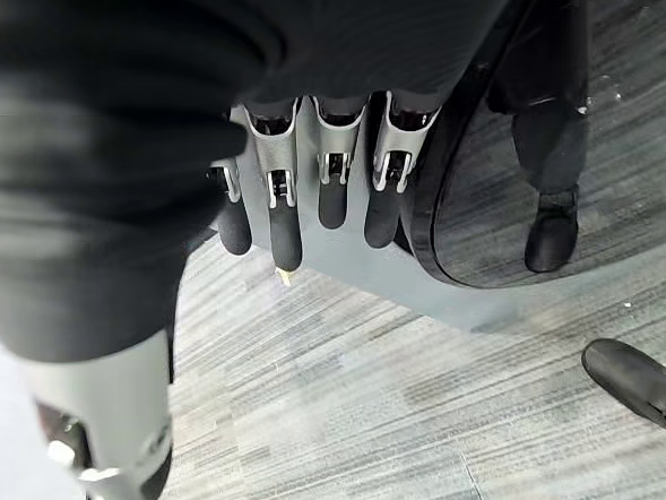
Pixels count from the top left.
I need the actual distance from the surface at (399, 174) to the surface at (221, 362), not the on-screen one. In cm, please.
The distance is about 93 cm.
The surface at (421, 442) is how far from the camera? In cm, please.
Close to 65 cm.
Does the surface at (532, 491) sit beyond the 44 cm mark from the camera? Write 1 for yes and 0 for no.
1
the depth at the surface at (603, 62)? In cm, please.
Roughly 15 cm.
